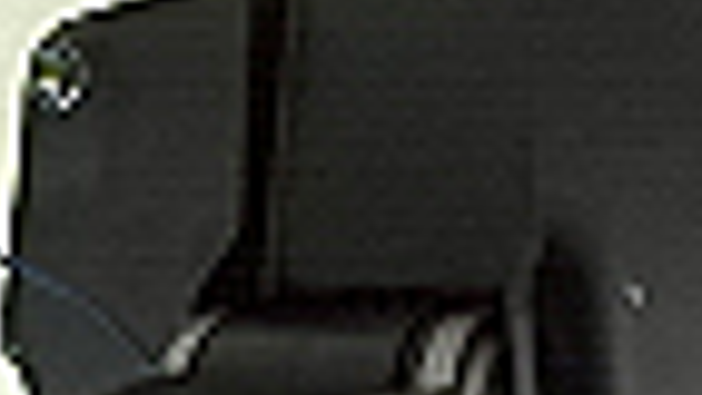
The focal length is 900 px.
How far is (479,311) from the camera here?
17.59 inches

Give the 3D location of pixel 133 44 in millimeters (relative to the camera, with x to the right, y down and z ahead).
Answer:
(-165, -116, 658)

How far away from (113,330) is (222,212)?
120 mm

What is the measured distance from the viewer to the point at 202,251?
1.954ft

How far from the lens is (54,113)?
690mm

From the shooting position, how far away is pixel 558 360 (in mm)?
448

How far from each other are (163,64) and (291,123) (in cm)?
10.8

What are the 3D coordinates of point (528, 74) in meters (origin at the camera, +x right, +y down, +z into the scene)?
(0.096, -0.068, 0.489)

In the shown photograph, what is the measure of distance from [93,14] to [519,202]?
1.217 feet

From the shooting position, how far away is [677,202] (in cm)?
45.3

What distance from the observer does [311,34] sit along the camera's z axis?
632 mm

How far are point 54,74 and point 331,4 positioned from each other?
227mm

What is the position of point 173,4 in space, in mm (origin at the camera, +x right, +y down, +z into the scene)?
(-132, -143, 643)

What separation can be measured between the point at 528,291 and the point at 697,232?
0.086m

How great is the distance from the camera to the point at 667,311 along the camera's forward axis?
44.7 centimetres

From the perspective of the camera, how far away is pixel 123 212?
64.1 cm

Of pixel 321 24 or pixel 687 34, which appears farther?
pixel 321 24

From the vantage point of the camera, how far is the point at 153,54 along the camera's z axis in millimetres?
647

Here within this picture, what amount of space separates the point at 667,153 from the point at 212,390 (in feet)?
0.838
